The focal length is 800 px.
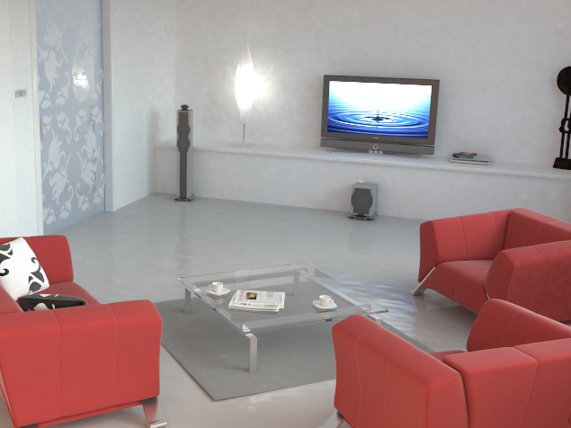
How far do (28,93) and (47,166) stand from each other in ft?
2.88

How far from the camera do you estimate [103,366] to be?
4.21 metres

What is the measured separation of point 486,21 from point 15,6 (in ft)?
17.1

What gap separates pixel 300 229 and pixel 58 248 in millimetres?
3612

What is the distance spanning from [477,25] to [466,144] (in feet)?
4.49

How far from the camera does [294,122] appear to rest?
10.2m

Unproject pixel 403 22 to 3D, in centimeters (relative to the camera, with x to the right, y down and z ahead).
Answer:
(138, -225, 952)

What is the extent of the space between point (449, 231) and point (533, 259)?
92 cm

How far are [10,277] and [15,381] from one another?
4.20 feet

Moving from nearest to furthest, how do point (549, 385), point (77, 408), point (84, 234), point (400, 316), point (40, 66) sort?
point (549, 385) → point (77, 408) → point (400, 316) → point (40, 66) → point (84, 234)

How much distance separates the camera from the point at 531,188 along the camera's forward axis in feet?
29.3

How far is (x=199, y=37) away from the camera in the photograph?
10.3 meters

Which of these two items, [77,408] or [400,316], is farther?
[400,316]

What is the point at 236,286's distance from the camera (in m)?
5.86

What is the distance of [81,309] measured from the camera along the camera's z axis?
4.14 meters

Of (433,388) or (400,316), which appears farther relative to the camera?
(400,316)

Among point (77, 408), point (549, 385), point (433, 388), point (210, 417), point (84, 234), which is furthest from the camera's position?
point (84, 234)

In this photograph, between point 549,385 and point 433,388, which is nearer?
point 433,388

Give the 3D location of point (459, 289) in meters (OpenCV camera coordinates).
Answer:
(1.29, 0.56, 6.05)

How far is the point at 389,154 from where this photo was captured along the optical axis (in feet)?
31.8

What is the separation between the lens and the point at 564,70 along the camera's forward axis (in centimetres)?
897

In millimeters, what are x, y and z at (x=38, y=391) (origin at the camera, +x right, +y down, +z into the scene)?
(-1276, 918, 4041)

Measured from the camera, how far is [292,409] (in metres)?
4.67
